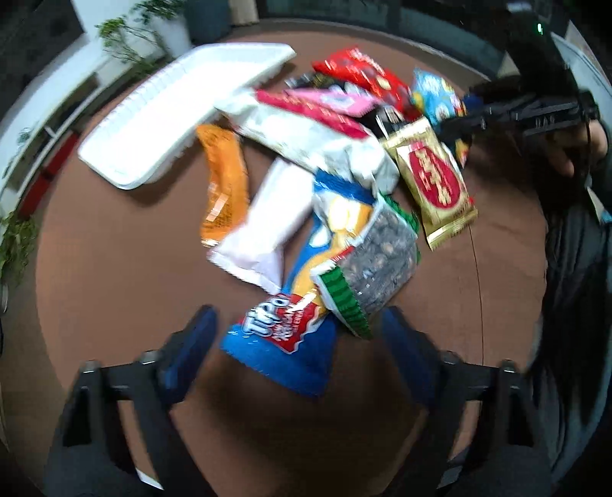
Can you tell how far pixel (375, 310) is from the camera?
about 14.0 centimetres
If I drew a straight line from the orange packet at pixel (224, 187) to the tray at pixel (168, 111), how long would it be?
about 19.2 centimetres
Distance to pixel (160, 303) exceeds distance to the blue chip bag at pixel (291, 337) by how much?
about 3.1 centimetres
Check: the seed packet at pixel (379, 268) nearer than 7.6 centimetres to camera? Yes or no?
no
